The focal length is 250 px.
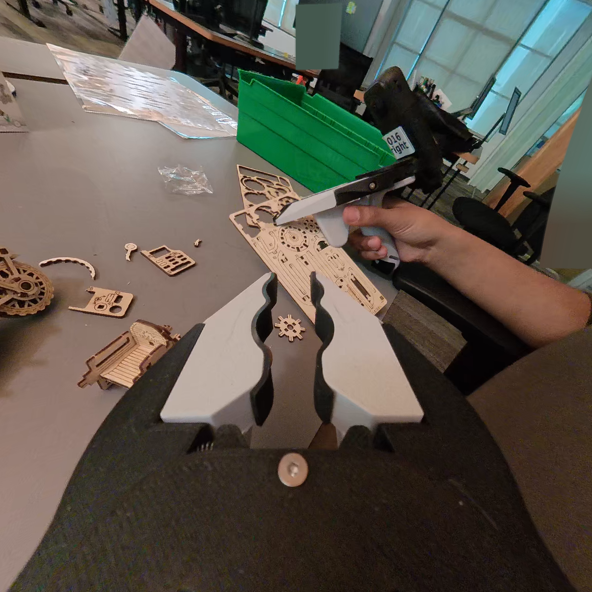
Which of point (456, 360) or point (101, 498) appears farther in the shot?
point (456, 360)

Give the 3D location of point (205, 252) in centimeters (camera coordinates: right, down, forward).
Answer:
(-9.2, -4.4, 25.5)

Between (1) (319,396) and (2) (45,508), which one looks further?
(2) (45,508)

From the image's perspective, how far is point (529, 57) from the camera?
4169 mm

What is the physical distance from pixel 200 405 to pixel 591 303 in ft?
1.307

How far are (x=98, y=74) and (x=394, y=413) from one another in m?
0.700

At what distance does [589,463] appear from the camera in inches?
5.34

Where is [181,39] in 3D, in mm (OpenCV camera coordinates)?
(-830, -1866, 1851)

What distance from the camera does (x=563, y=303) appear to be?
0.884ft

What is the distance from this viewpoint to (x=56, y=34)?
104.31 inches

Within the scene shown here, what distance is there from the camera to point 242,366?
3.02 inches

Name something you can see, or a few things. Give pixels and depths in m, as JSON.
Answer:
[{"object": "small wooden gear", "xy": [289, 327], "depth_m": 0.229}]

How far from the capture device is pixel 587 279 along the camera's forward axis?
2740 millimetres

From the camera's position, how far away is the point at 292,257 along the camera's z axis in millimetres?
269

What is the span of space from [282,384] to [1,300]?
173mm

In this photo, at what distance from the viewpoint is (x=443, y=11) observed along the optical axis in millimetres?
4557

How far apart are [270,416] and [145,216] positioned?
229 millimetres

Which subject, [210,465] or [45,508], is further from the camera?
[45,508]
